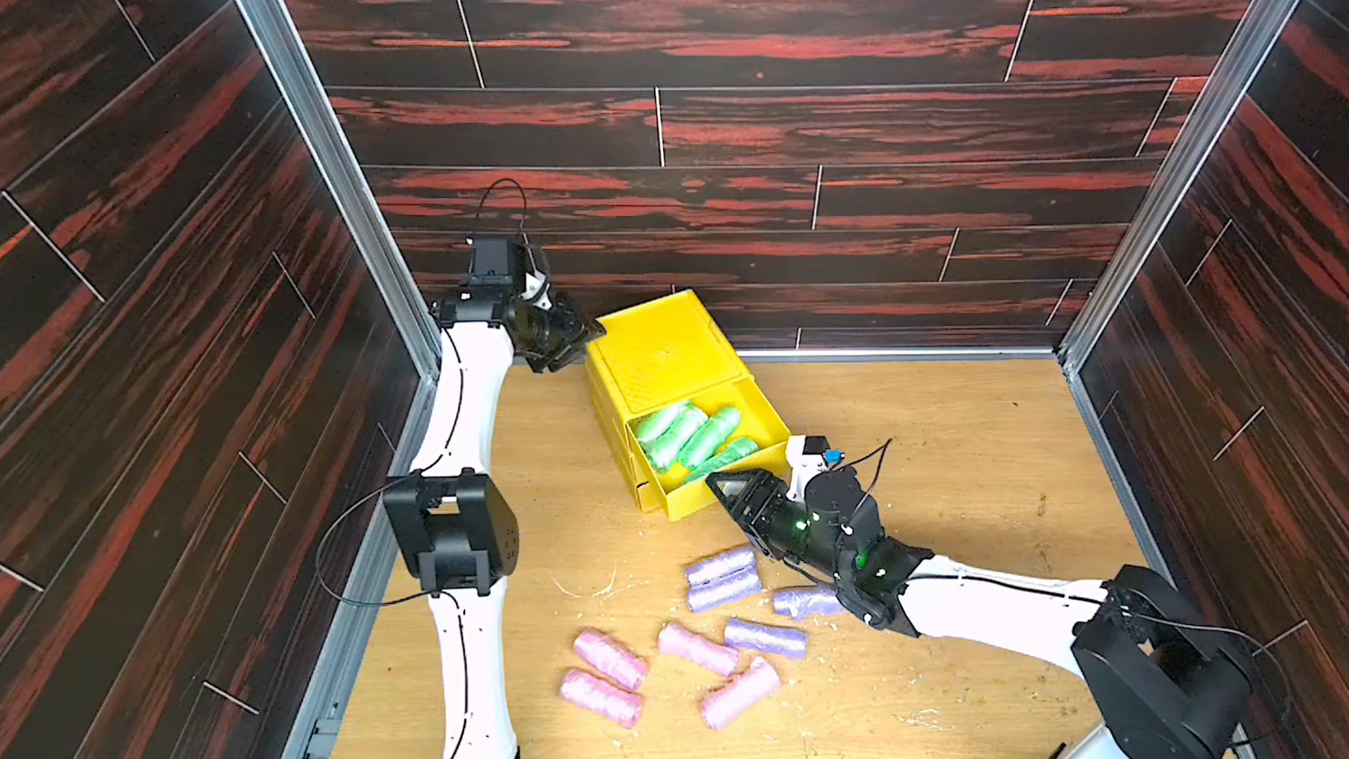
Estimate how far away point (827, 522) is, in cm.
65.4
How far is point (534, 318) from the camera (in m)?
0.819
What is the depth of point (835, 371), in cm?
119.2
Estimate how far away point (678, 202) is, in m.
1.000
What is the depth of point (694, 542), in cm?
99.7
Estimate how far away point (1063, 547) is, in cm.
98.5
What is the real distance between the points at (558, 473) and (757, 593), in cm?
37.8
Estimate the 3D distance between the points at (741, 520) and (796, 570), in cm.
8.2
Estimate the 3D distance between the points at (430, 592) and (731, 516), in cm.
31.4
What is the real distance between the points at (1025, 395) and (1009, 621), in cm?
74.3
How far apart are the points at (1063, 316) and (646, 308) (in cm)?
75.6
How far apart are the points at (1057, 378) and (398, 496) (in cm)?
108.9
